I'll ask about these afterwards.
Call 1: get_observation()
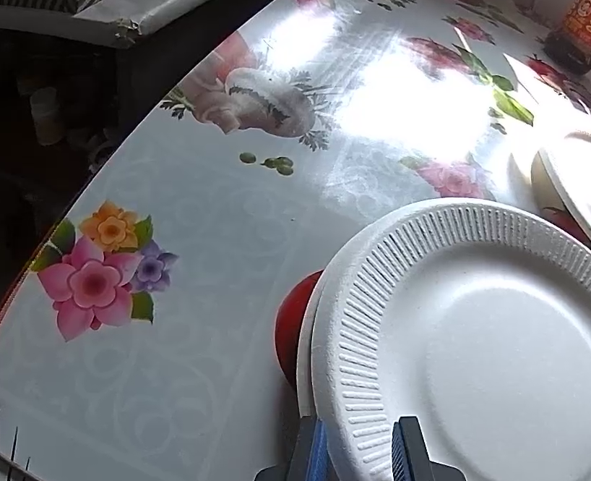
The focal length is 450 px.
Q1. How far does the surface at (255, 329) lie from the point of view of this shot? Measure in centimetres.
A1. 15.7 centimeters

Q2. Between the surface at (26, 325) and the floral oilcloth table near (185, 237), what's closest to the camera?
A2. the surface at (26, 325)

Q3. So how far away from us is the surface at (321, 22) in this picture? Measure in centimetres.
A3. 30.4 centimeters

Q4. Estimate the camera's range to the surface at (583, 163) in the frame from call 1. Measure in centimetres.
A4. 27.3 centimeters

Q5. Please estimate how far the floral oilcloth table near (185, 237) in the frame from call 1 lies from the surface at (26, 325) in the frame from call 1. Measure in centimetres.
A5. 7.1 centimeters

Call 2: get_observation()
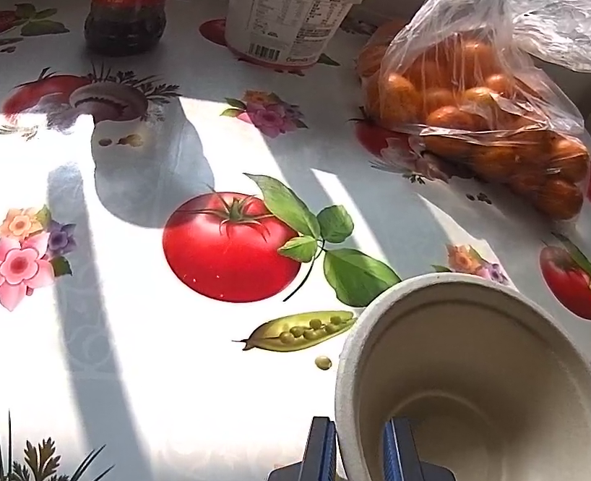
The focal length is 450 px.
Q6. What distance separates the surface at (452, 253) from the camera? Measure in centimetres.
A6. 26.1 centimeters

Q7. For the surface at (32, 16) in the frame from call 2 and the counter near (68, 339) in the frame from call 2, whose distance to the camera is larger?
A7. the surface at (32, 16) in the frame from call 2

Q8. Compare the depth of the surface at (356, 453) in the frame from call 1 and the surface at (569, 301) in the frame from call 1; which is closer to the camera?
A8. the surface at (356, 453) in the frame from call 1

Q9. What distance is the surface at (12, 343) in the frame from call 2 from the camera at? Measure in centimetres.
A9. 15.3 centimeters

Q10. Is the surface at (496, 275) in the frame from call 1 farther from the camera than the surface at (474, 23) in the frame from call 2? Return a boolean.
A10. false

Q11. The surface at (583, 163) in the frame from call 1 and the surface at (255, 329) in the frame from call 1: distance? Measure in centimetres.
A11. 26.8 centimeters

